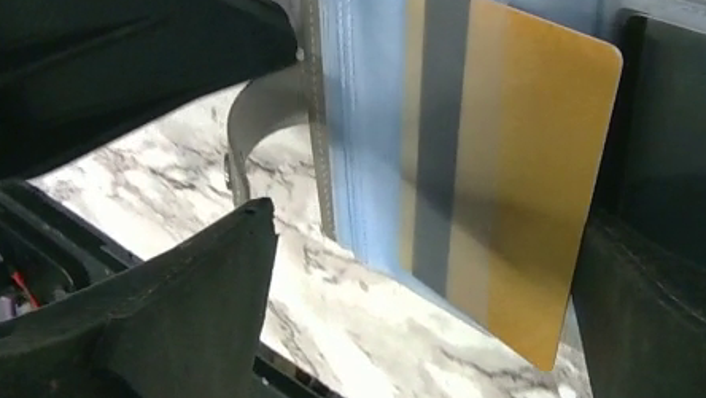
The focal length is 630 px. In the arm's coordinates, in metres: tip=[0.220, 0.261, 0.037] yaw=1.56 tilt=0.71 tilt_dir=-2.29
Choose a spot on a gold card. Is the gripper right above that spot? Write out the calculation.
Gold card: at (509, 93)
Going straight down, the gripper lands at: (435, 201)
Error right in the picture ≈ 0.022 m
Error up in the picture ≈ 0.034 m
Picture right, in the arm's axes = (cos(yaw), sin(yaw)) = (cos(1.56), sin(1.56)) = (0.011, 1.000)
Picture up, in the arm's axes = (-sin(yaw), cos(yaw)) = (-1.000, 0.011)
Move = error right * picture right + error up * picture up = 0.022 * (0.011, 1.000) + 0.034 * (-1.000, 0.011) = (-0.034, 0.022) m
Goal = tip + move = (0.220, 0.261) + (-0.034, 0.022) = (0.186, 0.283) m
Length of the move = sqrt((-0.034)^2 + 0.022^2) = 0.040 m
Lined up (within 0.02 m)? 0.040 >= 0.02, so no
